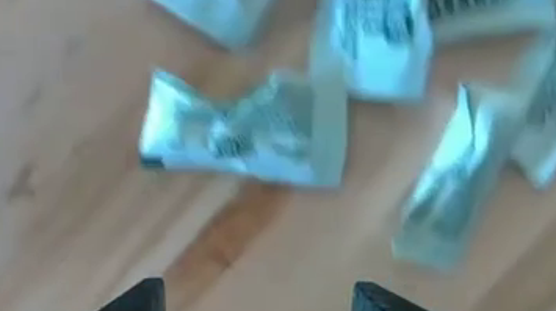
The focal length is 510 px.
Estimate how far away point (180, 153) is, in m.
0.150
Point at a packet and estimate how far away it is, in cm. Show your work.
Position in the image: (370, 28)
Opposite edges: (317, 17), (426, 17)
Apparent span = 426 − 317 = 109 px
True span ≈ 3.1 cm
Depth = focal length × true span ÷ apparent span = 510 × 3.1 ÷ 109 = 14.5 cm
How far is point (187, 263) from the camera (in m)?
0.162
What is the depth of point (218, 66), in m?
0.149
